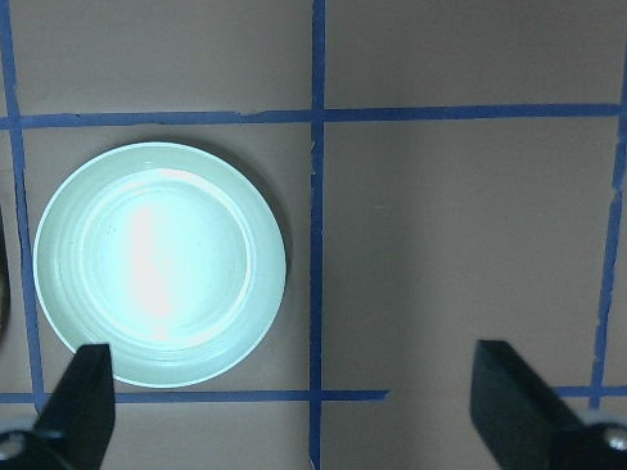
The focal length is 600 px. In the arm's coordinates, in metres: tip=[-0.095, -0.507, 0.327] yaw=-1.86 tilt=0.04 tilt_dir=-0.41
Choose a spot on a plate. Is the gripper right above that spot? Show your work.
Plate: pixel (158, 260)
Spot straight below the gripper: (270, 193)
Gap right in the image ≈ -0.091 m
Gap up in the image ≈ -0.052 m
Image right, in the arm's axes = (cos(yaw), sin(yaw)) = (cos(-1.86), sin(-1.86)) = (-0.285, -0.958)
Image up, in the arm's axes = (-sin(yaw), cos(yaw)) = (0.958, -0.285)
Move = gap right · image right + gap up · image up = -0.091 · (-0.285, -0.958) + (-0.052) · (0.958, -0.285) = (-0.024, 0.102) m
New position = tip + move = (-0.095, -0.507) + (-0.024, 0.102) = (-0.119, -0.405) m
Distance to move = √((-0.024)² + 0.102²) = 0.105 m
Lined up (within 0.02 m)? 0.105 ≥ 0.02, so no
